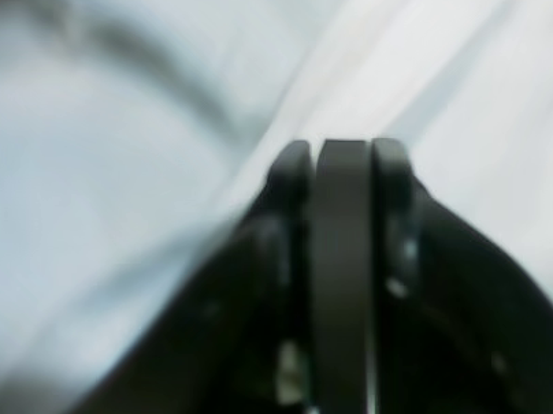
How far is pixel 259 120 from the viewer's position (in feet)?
0.609

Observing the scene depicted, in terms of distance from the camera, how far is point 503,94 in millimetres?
180

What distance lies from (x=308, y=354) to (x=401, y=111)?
0.098m

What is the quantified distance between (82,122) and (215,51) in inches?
1.41

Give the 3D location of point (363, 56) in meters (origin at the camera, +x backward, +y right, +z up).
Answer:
(-0.184, 0.022, 0.037)

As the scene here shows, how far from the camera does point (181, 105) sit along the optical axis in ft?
0.618

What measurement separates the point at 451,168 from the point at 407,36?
1.37 inches

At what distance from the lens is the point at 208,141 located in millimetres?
186

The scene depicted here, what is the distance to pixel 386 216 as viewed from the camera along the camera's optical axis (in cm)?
9.8

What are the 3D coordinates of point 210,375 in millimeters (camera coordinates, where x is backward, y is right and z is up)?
(-75, -6, -16)

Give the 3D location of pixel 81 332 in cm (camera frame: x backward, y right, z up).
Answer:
(-18.1, -4.3, -2.9)

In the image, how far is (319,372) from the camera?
0.095 m

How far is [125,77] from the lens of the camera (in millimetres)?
191

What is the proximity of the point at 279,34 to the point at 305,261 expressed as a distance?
104 mm

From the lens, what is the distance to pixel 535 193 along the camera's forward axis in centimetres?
17.6

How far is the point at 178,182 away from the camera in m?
0.185
